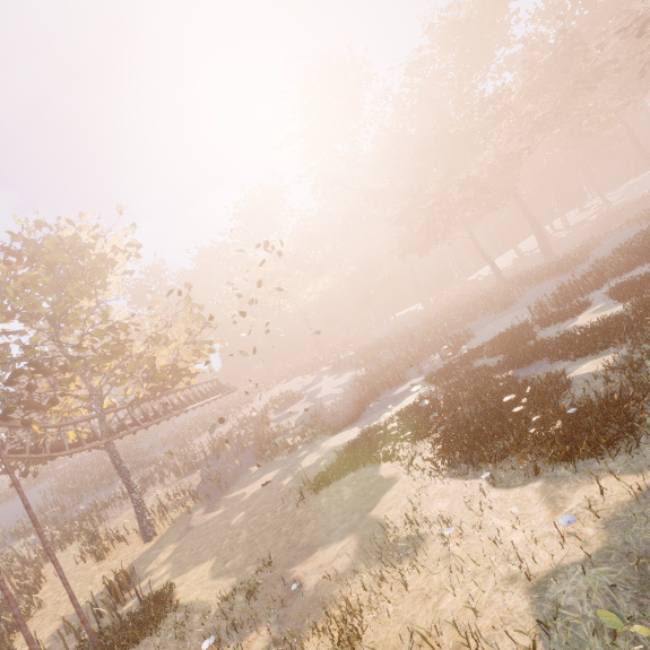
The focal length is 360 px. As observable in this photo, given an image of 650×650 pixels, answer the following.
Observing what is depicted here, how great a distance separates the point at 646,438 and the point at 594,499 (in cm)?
189

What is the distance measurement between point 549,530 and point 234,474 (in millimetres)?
21599

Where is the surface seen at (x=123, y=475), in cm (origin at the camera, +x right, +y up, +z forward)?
(-1234, -922, 2154)

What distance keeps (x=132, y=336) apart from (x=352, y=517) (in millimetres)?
70218

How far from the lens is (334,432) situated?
2305 cm

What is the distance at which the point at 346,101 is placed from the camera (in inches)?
2091

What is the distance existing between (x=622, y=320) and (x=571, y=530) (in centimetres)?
1038

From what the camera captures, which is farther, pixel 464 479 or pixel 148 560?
pixel 148 560

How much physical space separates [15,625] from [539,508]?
25271mm

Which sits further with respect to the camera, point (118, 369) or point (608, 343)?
point (118, 369)

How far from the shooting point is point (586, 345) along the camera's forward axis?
12.8 metres

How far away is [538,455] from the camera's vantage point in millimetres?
8331

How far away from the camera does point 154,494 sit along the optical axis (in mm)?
28100

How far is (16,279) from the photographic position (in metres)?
19.8

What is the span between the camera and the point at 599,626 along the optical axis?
14.8ft

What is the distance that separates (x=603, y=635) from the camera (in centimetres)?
444

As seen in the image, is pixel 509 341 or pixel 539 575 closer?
pixel 539 575

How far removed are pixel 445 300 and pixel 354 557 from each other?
169 ft

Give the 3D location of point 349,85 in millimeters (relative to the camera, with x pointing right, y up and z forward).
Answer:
(3456, 34032, 52792)

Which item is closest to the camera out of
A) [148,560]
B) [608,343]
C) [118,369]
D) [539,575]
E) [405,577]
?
[539,575]

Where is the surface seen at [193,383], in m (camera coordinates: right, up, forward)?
(-10.28, -4.62, 27.89)

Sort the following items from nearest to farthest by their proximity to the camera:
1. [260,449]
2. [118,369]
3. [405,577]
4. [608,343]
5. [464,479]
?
[405,577], [464,479], [608,343], [118,369], [260,449]

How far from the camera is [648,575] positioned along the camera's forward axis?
490cm
